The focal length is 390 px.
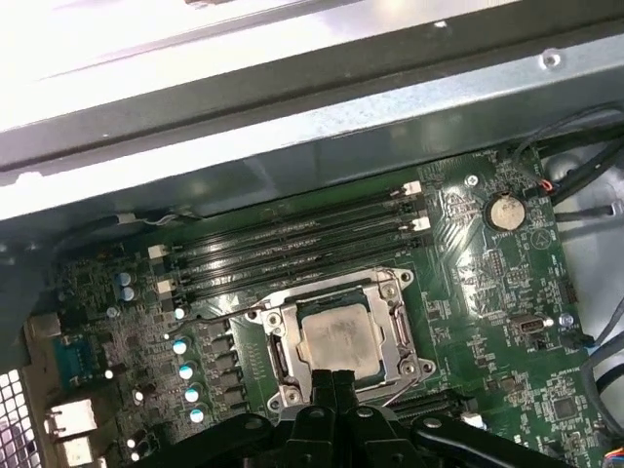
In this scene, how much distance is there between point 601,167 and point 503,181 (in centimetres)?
6.4

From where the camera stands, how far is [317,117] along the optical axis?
0.083m

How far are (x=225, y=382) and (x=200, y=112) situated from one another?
18.3 cm

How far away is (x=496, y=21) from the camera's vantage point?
0.081m

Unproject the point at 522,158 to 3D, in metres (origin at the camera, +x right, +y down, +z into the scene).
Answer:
(0.127, -0.048, 0.230)

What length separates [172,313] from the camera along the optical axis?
0.760 ft

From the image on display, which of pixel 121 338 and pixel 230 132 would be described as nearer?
pixel 230 132

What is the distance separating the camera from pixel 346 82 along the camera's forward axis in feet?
0.270

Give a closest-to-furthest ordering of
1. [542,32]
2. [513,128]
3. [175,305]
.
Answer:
[542,32], [513,128], [175,305]

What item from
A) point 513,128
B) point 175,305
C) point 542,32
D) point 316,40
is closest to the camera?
point 542,32

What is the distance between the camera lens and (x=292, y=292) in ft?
0.753

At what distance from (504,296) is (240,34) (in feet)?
0.782

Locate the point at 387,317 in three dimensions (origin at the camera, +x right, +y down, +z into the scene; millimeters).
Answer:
(45, 46, 224)

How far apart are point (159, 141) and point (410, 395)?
20.8 cm

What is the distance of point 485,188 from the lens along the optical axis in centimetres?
23.0

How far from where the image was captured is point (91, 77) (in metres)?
0.259

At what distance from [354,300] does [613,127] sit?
7.78 inches

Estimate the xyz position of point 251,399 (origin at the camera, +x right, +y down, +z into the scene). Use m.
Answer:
(-0.035, 0.096, 0.231)

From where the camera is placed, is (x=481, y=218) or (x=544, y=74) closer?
(x=544, y=74)

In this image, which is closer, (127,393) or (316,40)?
(127,393)

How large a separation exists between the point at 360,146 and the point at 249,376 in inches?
6.06

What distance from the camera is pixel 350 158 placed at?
168mm

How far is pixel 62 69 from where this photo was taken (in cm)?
25.9
